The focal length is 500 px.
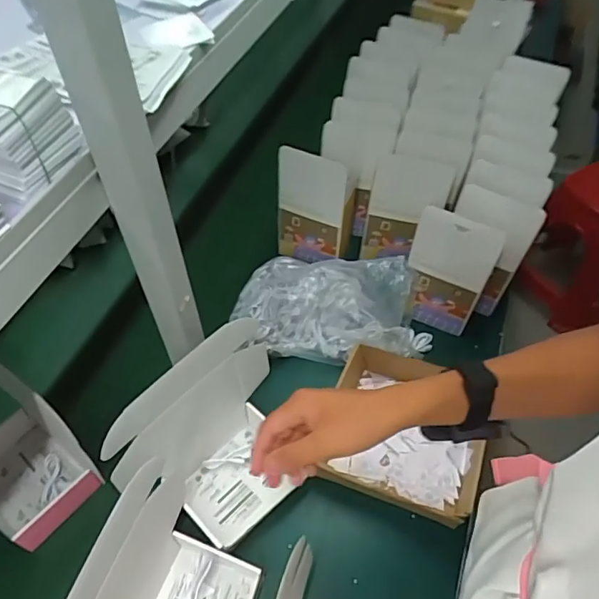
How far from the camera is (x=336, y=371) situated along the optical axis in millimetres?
804

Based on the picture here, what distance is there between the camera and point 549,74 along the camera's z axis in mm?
937

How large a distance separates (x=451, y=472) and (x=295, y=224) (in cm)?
47.0

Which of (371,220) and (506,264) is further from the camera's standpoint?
(371,220)

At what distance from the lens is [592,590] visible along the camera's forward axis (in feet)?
0.994

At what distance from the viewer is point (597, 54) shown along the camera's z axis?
7.581 ft

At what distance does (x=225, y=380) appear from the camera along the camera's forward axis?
655mm

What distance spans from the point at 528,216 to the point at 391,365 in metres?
0.283

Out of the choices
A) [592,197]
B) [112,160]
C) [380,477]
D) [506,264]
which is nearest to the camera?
[112,160]

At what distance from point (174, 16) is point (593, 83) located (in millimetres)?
2356

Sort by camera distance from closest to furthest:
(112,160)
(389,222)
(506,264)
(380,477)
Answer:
1. (112,160)
2. (380,477)
3. (506,264)
4. (389,222)

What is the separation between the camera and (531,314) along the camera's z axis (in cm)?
167.2

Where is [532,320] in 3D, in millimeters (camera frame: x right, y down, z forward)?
(765, 72, 1685)

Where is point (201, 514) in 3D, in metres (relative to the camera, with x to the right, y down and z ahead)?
(-0.133, 0.294, 0.658)

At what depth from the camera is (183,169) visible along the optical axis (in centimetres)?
134.2

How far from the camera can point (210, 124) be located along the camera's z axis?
1220mm

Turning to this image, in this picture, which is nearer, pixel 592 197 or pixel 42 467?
pixel 42 467

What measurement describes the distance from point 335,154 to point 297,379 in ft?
1.311

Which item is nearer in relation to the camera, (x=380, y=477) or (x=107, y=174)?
(x=107, y=174)

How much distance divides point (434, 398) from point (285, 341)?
0.390m

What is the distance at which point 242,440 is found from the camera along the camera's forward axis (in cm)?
72.7

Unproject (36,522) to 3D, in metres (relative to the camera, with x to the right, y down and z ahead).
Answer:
(-0.345, 0.293, 0.623)

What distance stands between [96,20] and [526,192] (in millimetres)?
611
